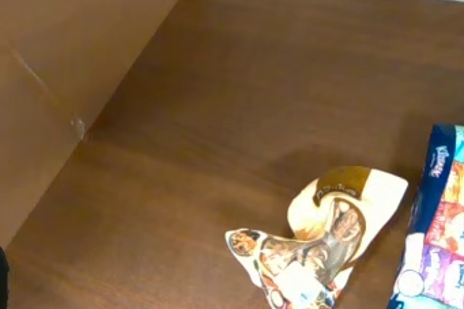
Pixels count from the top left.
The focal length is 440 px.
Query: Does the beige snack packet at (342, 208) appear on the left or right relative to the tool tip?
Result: right
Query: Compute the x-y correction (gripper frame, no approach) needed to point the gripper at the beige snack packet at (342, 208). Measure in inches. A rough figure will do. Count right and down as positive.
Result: 3, 10
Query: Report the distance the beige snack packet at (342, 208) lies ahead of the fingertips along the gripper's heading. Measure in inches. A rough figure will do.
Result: 13
